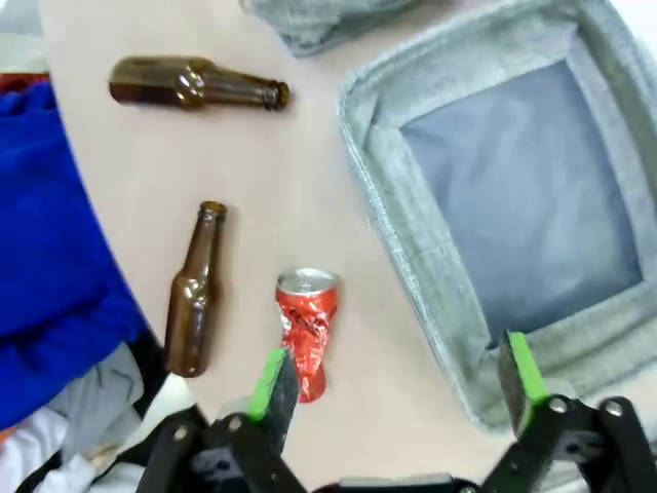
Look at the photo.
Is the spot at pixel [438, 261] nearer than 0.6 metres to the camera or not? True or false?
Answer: true
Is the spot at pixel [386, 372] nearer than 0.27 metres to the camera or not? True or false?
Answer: false
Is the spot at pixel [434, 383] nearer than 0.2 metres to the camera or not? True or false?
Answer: false
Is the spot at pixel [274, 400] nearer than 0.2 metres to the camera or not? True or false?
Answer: true
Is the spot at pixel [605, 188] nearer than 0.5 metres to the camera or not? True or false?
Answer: true
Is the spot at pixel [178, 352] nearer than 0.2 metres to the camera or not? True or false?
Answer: false
